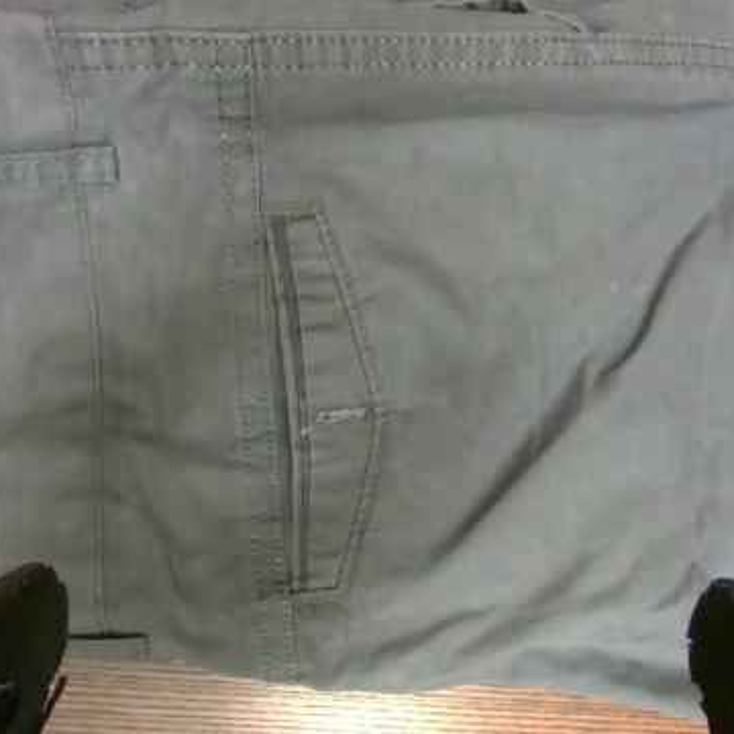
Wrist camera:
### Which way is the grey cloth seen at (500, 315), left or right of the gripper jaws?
Right.

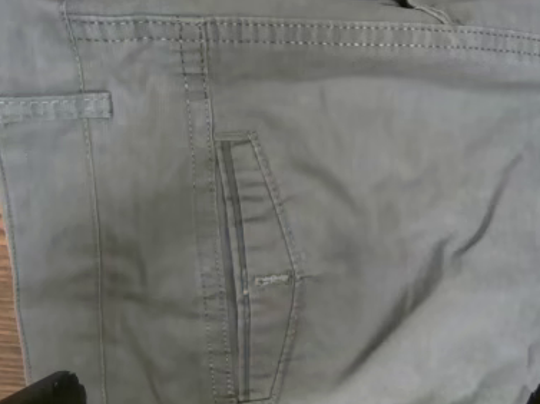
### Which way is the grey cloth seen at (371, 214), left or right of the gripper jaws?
Right.

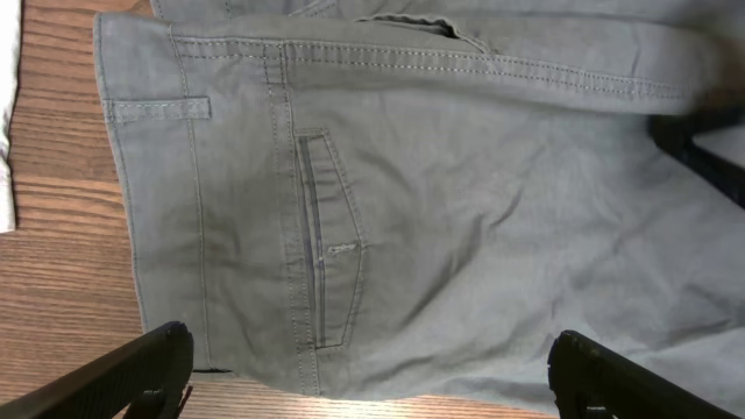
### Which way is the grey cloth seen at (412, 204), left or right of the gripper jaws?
Right.

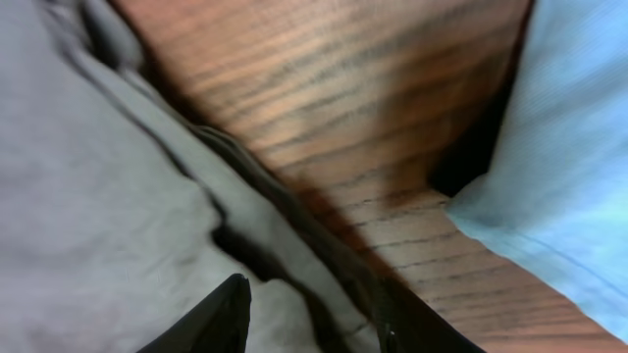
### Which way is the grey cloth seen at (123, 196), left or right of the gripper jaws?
Left.

